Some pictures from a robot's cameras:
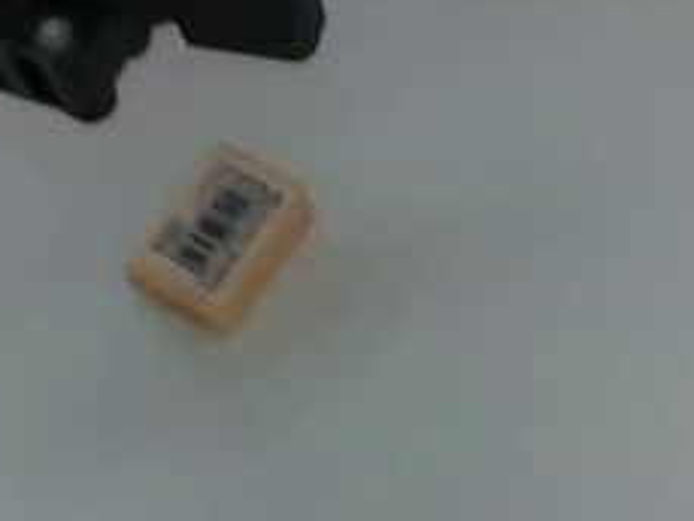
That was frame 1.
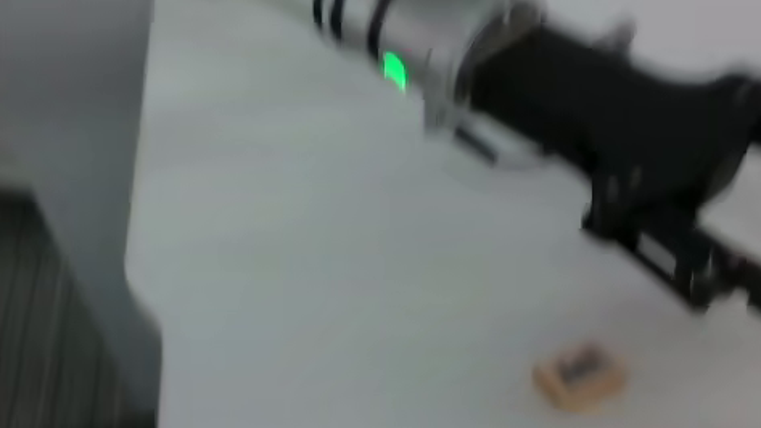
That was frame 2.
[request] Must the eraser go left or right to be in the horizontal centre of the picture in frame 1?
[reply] right
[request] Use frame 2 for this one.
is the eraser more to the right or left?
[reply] right
